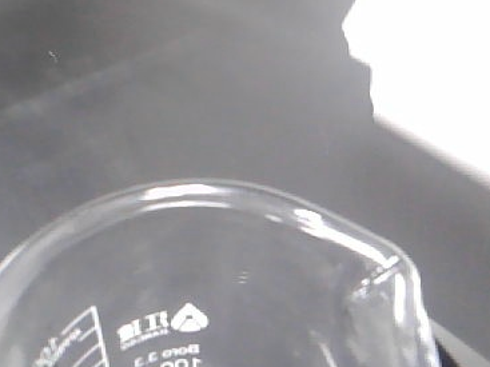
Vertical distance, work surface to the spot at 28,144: 0.0 centimetres
